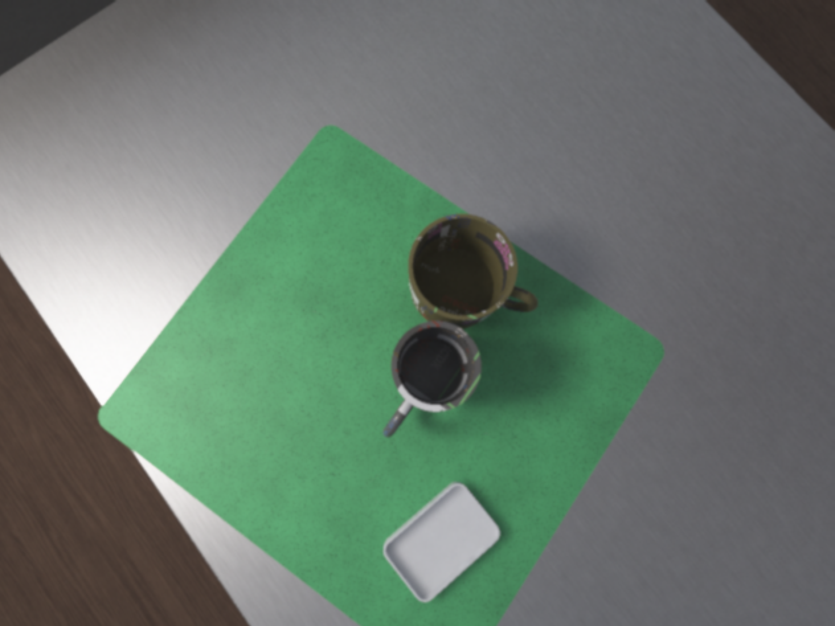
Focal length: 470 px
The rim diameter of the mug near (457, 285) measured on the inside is 9 centimeters.
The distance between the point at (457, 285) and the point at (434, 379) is 10 centimeters.
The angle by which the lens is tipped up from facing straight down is 9 degrees.
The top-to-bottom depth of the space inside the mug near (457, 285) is 8 centimeters.
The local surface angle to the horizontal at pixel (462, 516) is 0 degrees.
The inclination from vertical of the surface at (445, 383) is 90 degrees.
